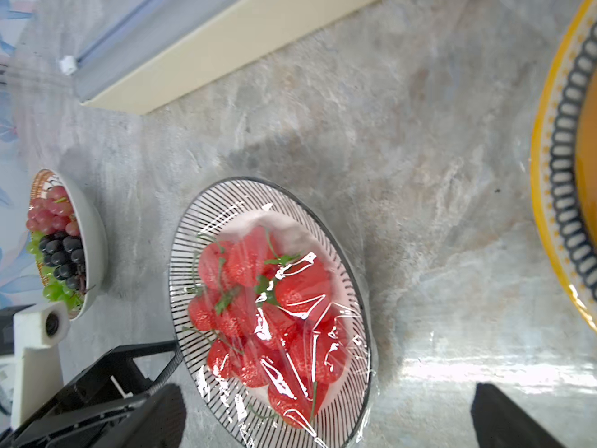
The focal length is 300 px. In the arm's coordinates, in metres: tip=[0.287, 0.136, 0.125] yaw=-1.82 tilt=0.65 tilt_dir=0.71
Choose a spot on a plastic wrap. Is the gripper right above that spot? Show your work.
Plastic wrap: pixel (270, 314)
Spot straight below the gripper: (433, 296)
Error right in the image ~ -0.103 m
Error up in the image ~ -0.019 m
Image right, in the arm's axes = (cos(yaw), sin(yaw)) = (cos(-1.82), sin(-1.82)) = (-0.247, -0.969)
Image up, in the arm's axes = (-sin(yaw), cos(yaw)) = (0.969, -0.247)
Move = error right * image right + error up * image up = -0.103 * (-0.247, -0.969) + (-0.019) * (0.969, -0.247) = (0.007, 0.104) m
New position = tip + move = (0.287, 0.136) + (0.007, 0.104) = (0.294, 0.240) m
Distance to move = sqrt(0.007**2 + 0.104**2) = 0.104 m
Lined up (within 0.02 m)? 0.104 >= 0.02, so no
